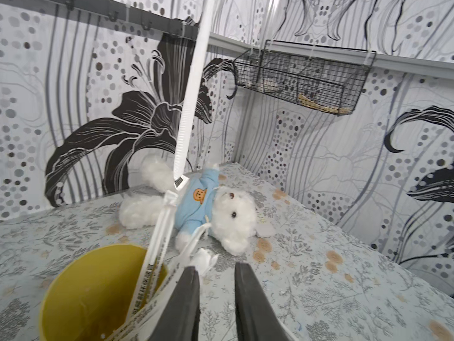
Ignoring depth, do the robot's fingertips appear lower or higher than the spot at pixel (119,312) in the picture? Higher.
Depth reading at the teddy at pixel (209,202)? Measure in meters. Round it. ~0.48 m.
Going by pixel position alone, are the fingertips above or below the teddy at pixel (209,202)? Below.
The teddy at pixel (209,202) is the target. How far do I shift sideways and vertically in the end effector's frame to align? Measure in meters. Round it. 0.01 m to the left, then 0.23 m down.
